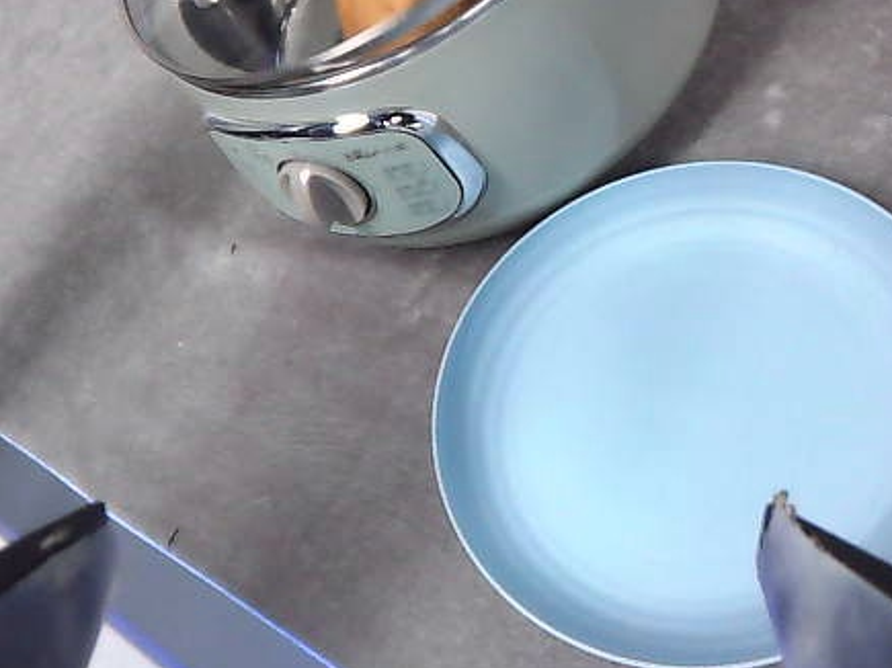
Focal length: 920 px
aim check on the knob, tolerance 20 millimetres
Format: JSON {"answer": false}
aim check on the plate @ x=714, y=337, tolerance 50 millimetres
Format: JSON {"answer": false}
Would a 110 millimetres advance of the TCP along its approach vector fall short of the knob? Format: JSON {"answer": true}
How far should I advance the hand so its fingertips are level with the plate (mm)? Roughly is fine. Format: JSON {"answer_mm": 231}
